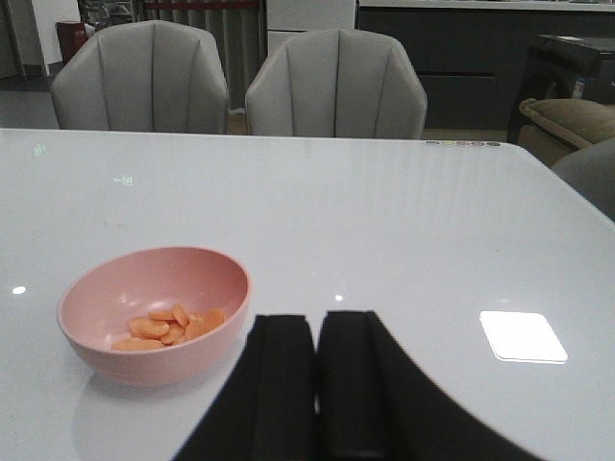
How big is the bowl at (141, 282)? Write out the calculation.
Actual span ≈ 12.7 cm
Edge pixels: (58, 316), (245, 316)
Span in the image = 245 - 58 = 187 px
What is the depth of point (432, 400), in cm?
7.9
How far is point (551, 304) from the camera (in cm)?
44.1
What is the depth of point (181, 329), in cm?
38.5
